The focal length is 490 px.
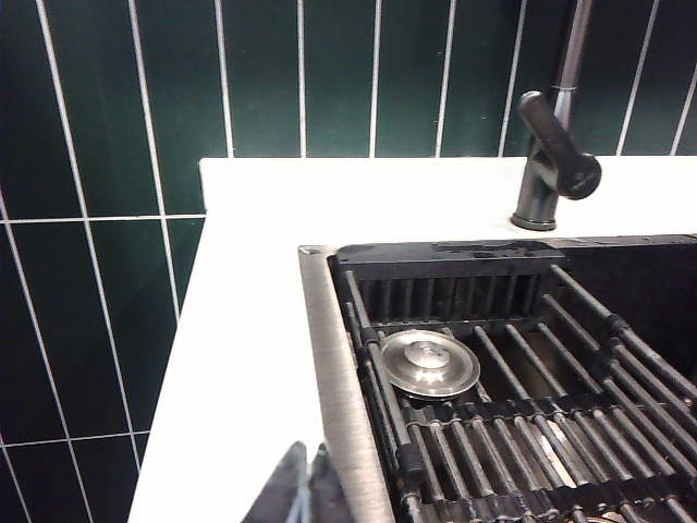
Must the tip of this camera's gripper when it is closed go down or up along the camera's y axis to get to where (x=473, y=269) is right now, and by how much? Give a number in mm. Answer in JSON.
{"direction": "up", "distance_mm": 32}

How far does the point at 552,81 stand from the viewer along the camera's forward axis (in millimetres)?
482

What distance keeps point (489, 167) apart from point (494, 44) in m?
0.131

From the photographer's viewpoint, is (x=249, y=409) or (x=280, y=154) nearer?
(x=249, y=409)

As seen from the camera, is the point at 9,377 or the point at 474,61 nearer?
the point at 474,61

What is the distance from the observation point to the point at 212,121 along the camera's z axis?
51.3cm

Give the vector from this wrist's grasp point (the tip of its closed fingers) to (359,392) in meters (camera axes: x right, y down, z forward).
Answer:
(0.010, 0.036, 0.185)

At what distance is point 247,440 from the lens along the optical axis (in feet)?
0.817

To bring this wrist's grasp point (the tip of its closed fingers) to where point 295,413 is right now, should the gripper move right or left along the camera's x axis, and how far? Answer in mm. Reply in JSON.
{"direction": "left", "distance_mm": 24}

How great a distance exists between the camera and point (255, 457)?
24.0 cm

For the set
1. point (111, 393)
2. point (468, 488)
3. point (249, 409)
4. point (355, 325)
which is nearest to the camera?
point (249, 409)

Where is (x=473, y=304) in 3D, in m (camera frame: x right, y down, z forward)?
(0.109, 0.039, 0.466)

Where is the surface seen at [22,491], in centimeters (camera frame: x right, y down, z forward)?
(-45.3, 31.0, 66.4)

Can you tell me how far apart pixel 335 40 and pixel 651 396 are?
420mm

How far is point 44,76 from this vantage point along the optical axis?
470 millimetres

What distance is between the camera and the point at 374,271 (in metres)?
0.434

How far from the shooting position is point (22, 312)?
561 mm

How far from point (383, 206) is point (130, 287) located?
1.004 ft

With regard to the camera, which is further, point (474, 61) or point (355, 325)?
point (474, 61)

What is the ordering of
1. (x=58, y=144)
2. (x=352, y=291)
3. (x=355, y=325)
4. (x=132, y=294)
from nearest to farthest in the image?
(x=355, y=325) < (x=352, y=291) < (x=58, y=144) < (x=132, y=294)

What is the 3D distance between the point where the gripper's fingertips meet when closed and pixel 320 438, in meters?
0.165

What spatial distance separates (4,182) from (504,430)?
526 mm

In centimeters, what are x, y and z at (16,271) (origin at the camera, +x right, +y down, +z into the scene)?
(-37.2, 1.0, 54.1)

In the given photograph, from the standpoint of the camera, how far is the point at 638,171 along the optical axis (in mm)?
616

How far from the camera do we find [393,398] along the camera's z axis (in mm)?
289

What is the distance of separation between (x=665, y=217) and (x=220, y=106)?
0.525 meters

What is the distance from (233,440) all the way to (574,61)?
439 mm
